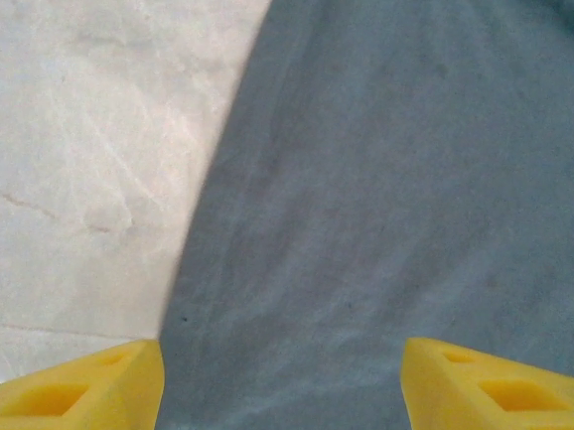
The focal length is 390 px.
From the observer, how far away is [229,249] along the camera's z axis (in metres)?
0.201

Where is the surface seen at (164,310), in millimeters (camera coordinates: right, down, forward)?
(-60, 46, 188)

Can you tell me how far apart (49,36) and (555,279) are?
0.353 meters

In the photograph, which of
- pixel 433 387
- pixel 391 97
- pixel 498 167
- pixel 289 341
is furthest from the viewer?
pixel 498 167

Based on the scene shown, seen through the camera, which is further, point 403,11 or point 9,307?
point 403,11

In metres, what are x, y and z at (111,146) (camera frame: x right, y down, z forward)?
(-0.083, -0.032, 0.181)

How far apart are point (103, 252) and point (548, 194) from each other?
0.302m

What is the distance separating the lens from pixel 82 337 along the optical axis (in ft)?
0.574

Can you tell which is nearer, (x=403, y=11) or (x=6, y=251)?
(x=6, y=251)

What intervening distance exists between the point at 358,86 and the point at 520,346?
21.3 cm

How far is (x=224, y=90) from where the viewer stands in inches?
7.94

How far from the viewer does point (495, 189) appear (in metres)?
0.270

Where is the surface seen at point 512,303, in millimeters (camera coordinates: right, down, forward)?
(157, 62, 273)

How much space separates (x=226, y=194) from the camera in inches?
7.91

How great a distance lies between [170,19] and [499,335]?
0.282 m

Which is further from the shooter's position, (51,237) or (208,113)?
(208,113)

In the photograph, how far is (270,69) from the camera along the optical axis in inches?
8.31

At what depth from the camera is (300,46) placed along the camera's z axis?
0.218 meters

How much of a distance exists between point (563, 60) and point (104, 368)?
1.199ft

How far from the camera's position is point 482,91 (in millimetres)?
268

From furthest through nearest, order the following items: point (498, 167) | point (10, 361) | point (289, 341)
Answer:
point (498, 167) > point (289, 341) > point (10, 361)

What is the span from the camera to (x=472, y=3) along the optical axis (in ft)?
0.873
